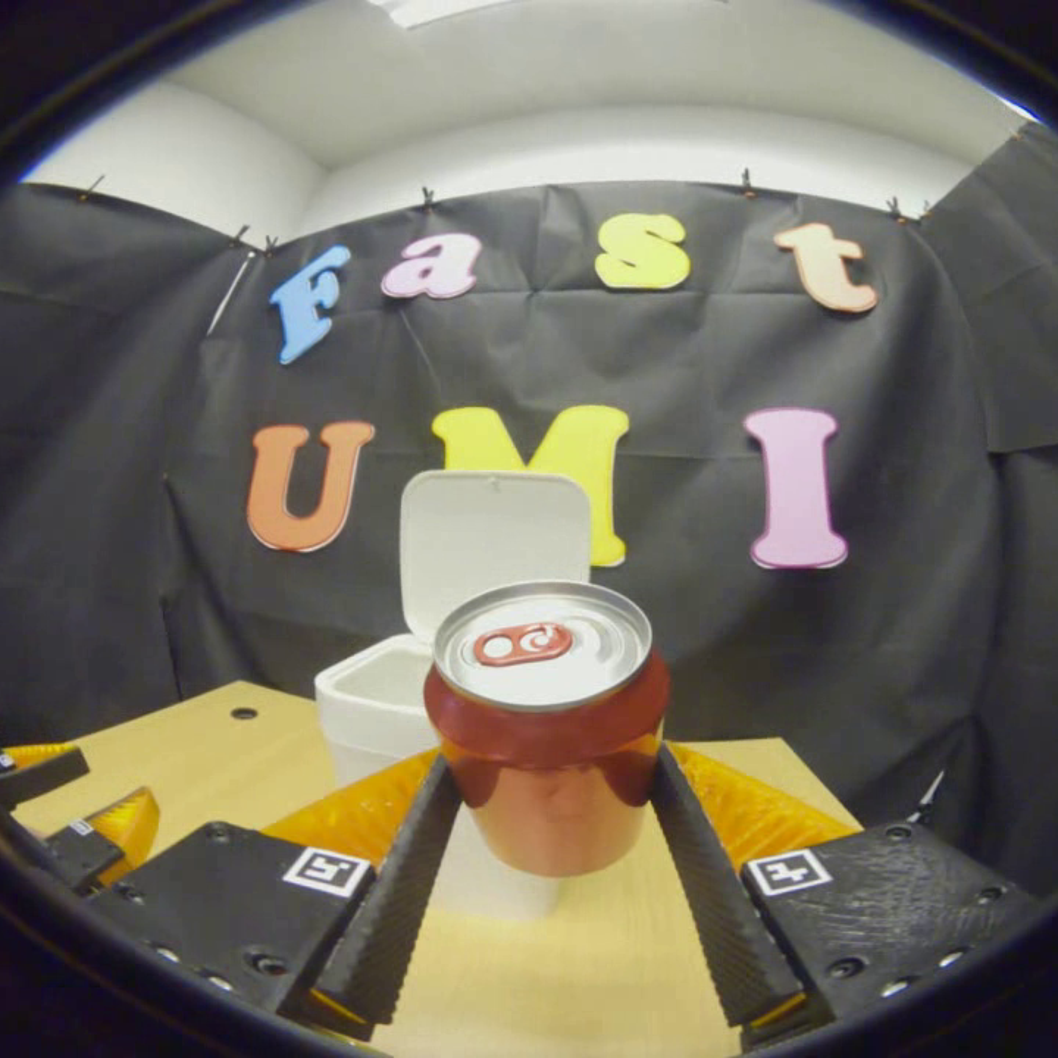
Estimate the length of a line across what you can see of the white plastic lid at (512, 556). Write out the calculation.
True span ~ 18.6 cm
Edges: (400, 556), (589, 556)
Span in the image = 589 - 400 = 189 px
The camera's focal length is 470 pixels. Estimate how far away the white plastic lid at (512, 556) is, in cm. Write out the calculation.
Depth = focal length * true span / span in the image = 470 * 18.6 / 189 = 46.3 cm
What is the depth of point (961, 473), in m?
0.607
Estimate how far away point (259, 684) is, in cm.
86.2
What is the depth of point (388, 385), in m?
0.834
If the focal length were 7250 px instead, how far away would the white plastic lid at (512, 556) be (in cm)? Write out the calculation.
Depth = focal length * true span / span in the image = 7250 * 18.6 / 189 = 713.5 cm
